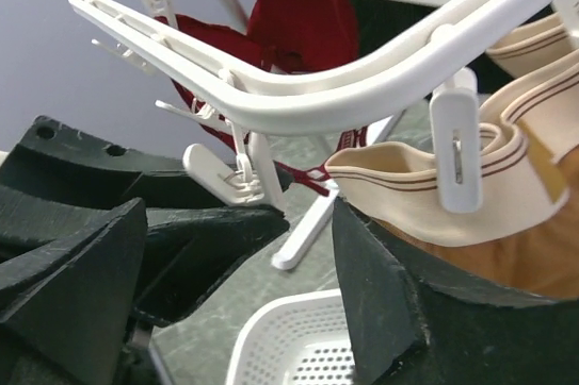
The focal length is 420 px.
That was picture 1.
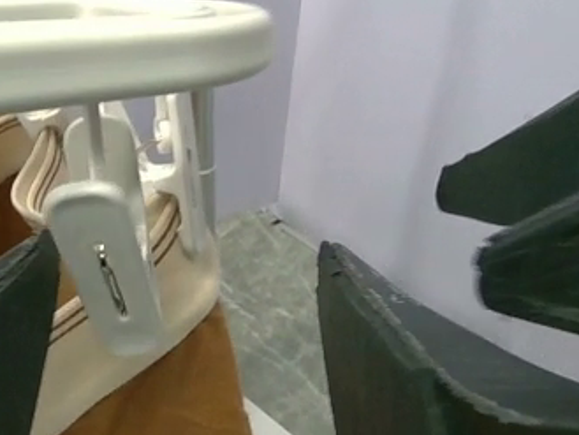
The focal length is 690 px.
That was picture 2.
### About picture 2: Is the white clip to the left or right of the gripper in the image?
Left

